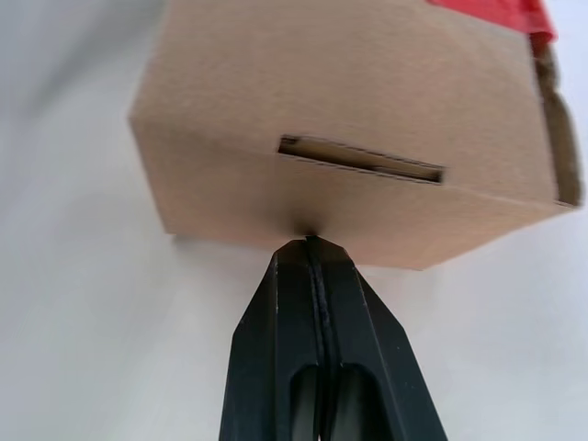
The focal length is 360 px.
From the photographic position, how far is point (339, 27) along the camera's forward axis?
0.074m

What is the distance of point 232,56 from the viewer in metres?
0.066

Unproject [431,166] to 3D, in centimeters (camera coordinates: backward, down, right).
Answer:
(-6.9, -1.0, 2.8)

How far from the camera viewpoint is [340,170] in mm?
66

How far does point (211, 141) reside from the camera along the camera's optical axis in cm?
6.2

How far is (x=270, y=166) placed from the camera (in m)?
0.067

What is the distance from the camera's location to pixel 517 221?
0.261ft

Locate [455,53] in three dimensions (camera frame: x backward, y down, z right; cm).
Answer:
(-7.9, -3.7, 3.8)

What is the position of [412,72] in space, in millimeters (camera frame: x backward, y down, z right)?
(-75, -31, 26)

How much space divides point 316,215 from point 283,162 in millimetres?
22

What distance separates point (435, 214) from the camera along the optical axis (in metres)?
0.079

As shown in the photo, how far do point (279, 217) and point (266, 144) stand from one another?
0.027 meters

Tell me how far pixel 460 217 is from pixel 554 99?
0.037m

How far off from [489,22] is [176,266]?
105 millimetres

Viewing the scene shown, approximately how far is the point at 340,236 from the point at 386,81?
39 millimetres

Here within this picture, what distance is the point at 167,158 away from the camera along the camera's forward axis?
0.067 metres

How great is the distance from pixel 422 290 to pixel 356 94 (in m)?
0.077

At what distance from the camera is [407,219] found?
0.268 ft
